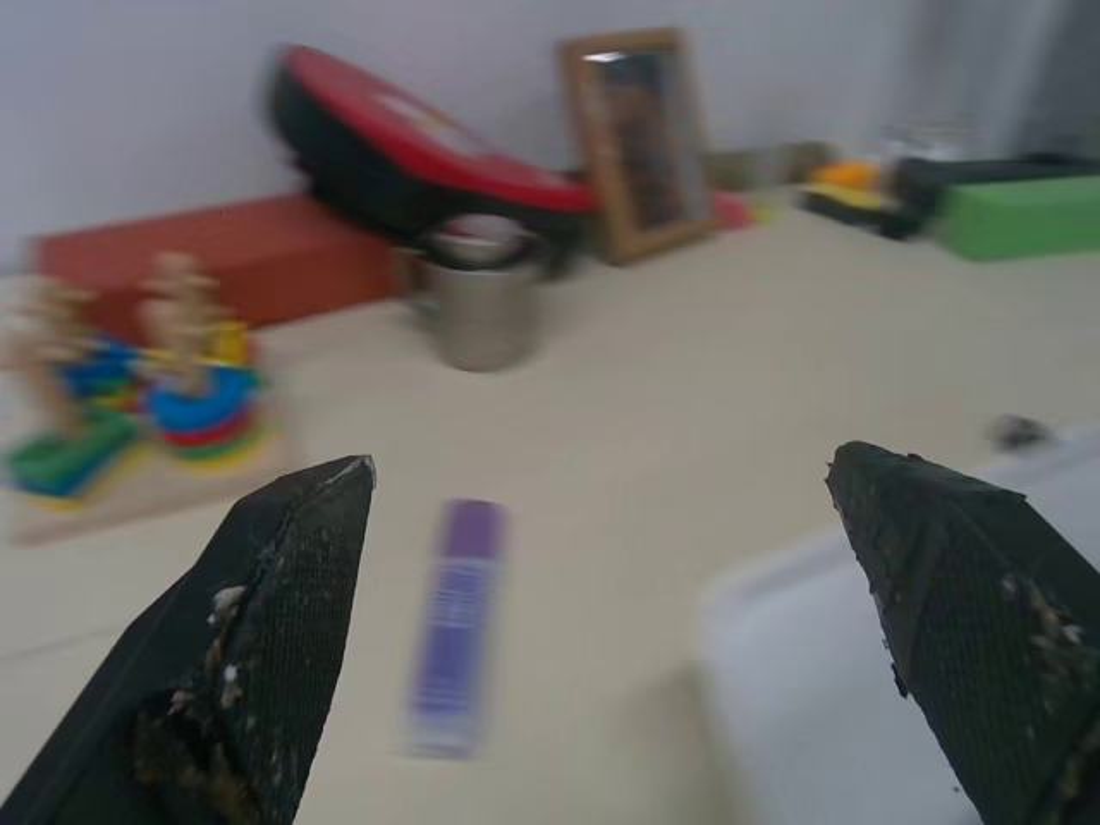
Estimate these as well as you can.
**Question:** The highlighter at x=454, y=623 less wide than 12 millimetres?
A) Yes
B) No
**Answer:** B

